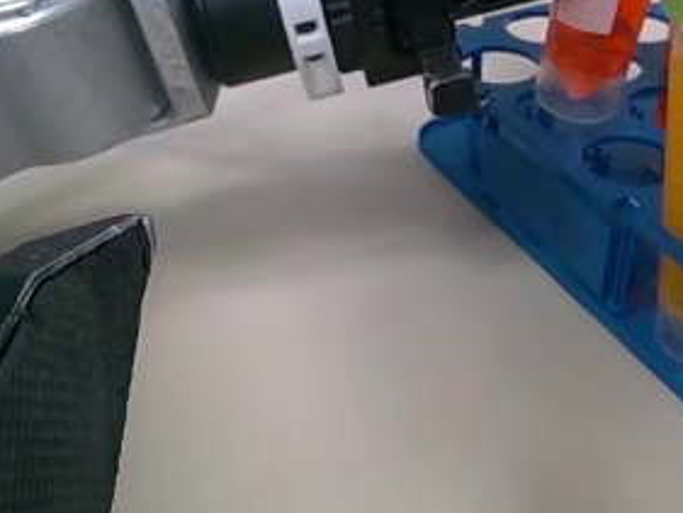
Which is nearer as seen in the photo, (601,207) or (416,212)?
(601,207)

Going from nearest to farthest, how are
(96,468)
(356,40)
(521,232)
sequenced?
(96,468) < (356,40) < (521,232)

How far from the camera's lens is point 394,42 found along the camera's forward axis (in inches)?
9.83

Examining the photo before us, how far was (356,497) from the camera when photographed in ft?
0.78

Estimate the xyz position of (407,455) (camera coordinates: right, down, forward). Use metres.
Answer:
(0.017, 0.050, 0.248)

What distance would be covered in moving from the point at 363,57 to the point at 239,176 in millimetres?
116

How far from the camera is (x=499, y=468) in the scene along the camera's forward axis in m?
0.24

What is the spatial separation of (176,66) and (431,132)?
0.14 meters

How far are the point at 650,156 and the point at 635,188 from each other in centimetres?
3.1

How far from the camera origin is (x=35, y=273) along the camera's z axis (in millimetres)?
77

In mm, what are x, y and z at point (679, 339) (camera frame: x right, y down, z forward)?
(94, 23, 264)

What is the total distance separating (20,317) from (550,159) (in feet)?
0.78

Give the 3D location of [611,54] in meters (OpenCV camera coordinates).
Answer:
(0.085, -0.063, 0.294)

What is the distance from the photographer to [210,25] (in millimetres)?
245

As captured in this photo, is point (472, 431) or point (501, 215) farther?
point (501, 215)

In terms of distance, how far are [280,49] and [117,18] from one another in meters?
0.04

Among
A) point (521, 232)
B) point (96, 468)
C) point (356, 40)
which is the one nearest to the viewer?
point (96, 468)

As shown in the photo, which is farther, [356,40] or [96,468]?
[356,40]

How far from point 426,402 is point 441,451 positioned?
17 millimetres

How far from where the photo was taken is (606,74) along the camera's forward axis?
299 mm

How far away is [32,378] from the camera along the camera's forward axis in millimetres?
72

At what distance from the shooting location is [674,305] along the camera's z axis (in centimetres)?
26.2

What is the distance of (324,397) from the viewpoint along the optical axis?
26.3 cm
